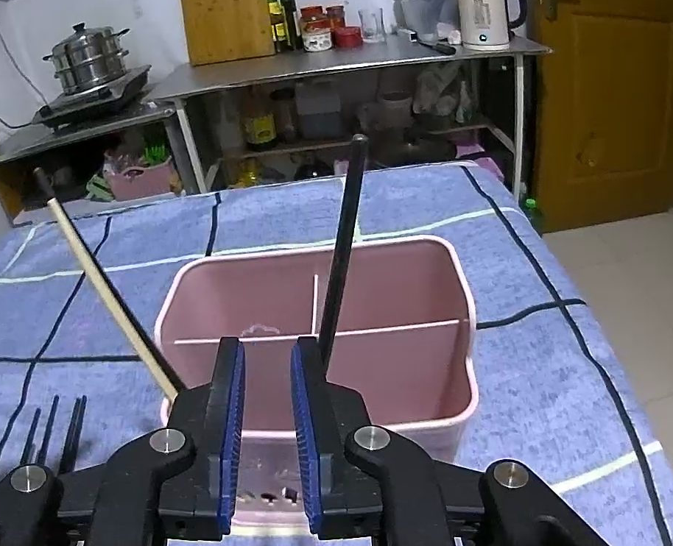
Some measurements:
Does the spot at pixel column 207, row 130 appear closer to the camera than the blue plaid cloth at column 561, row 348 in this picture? No
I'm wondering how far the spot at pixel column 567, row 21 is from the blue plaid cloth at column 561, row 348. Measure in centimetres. Roughly 130.2 centimetres in a straight line.
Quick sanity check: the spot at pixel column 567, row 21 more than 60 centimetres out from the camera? Yes
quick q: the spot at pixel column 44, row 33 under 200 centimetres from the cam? Yes
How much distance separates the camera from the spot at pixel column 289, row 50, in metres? It's about 1.433 metres away.
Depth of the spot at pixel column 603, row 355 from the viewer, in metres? About 0.314 metres from the camera.
